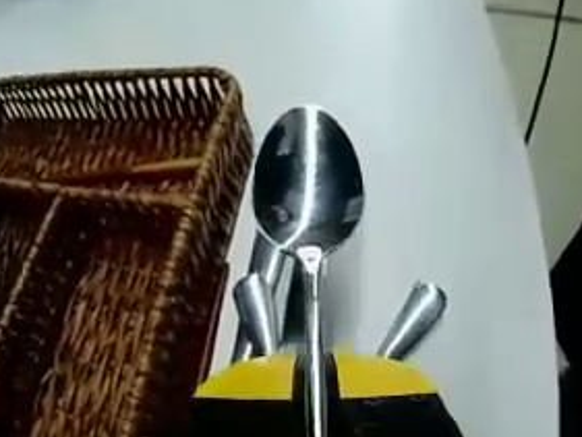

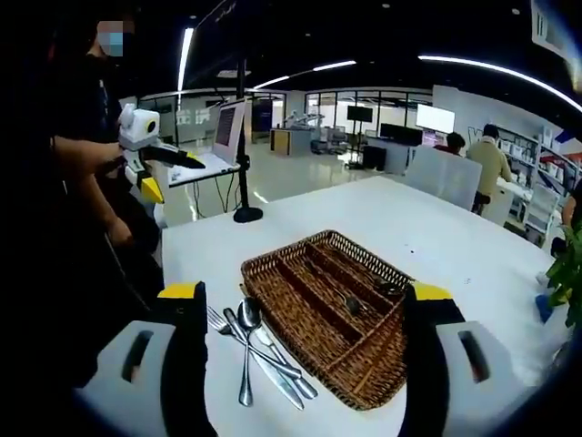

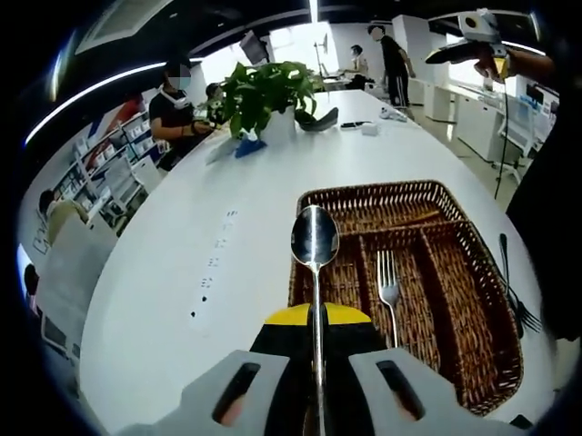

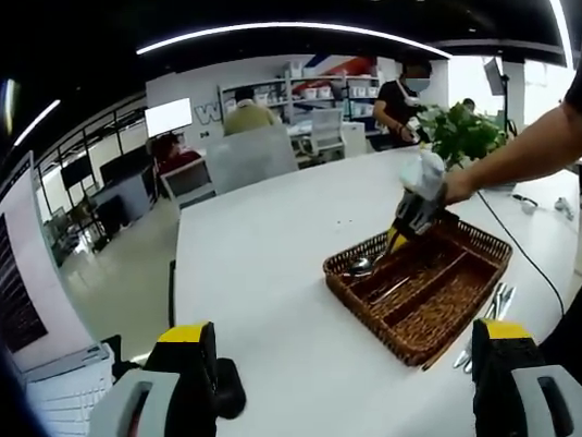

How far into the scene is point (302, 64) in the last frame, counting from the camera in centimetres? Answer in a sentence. The image puts point (302, 64) in the last frame at a depth of 428.5 centimeters.
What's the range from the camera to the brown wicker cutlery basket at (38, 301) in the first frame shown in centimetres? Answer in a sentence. The depth of the brown wicker cutlery basket at (38, 301) in the first frame shown is 20.2 centimeters.
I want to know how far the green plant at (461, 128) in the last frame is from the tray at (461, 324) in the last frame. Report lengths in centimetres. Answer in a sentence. The segment joining the green plant at (461, 128) in the last frame and the tray at (461, 324) in the last frame has a length of 72.3 centimeters.
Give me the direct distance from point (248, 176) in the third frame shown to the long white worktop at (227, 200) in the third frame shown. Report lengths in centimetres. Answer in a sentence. The 3D distance between point (248, 176) in the third frame shown and the long white worktop at (227, 200) in the third frame shown comes to 10.2 centimeters.
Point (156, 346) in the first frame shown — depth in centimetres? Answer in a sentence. The camera sees point (156, 346) in the first frame shown at a depth of 16.6 centimeters.
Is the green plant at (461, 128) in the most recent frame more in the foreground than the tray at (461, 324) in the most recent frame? No
